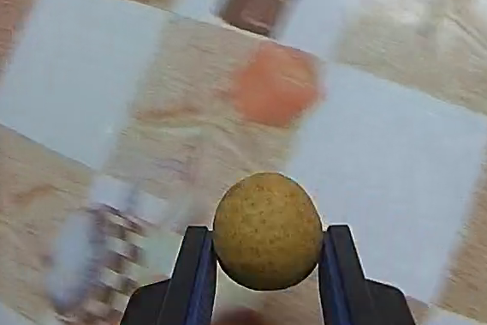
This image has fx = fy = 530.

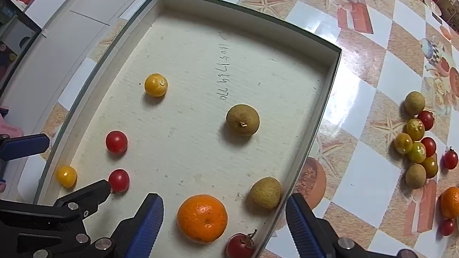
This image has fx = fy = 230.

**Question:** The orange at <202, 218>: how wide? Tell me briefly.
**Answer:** Approximately 0.040 m.

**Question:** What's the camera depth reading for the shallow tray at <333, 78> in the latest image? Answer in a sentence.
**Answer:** The depth is 0.182 m.

